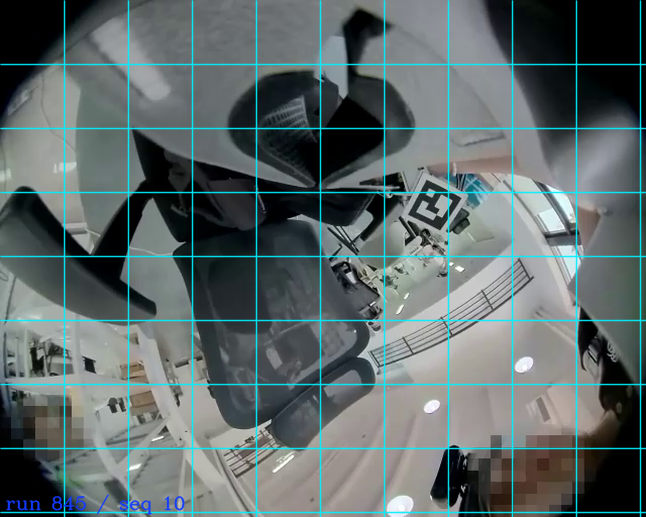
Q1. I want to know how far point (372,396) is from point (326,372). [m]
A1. 6.59 m

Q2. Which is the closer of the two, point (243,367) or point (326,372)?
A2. point (243,367)

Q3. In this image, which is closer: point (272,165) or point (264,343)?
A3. point (272,165)

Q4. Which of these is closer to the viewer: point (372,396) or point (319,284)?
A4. point (319,284)

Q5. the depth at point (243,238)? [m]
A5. 0.46 m

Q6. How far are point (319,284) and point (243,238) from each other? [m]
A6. 0.29 m

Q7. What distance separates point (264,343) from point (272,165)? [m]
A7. 0.42 m

